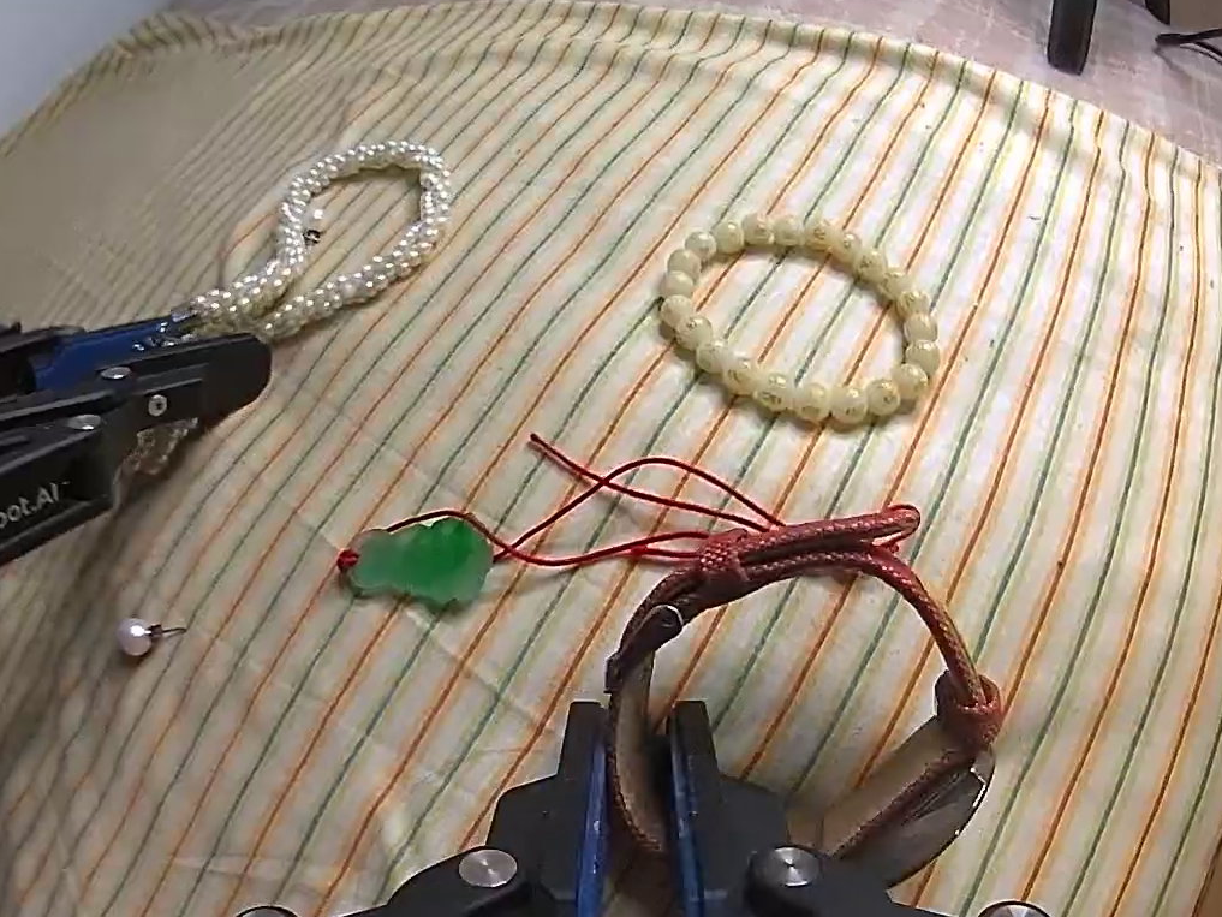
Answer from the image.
Q1. What's the spatial distance between the green pendant near [434, 561] and the striped bedsheet near [1095, 453]?
A1. 0.14 m

Q2. Please tell me the depth of the striped bedsheet as seen from the camera.
A2. 0.13 m

Q3. what depth is the green pendant at
A3. 0.14 m

